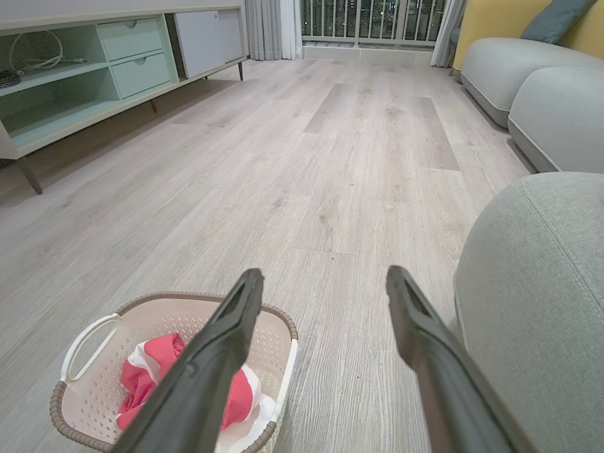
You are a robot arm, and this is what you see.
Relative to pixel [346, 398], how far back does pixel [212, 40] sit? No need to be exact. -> Looks like 152cm.
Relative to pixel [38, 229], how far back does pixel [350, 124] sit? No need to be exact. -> Looks like 75cm.
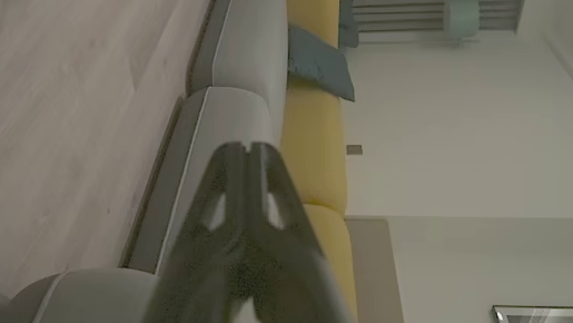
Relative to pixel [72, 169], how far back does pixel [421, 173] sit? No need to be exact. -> Looks like 182cm.
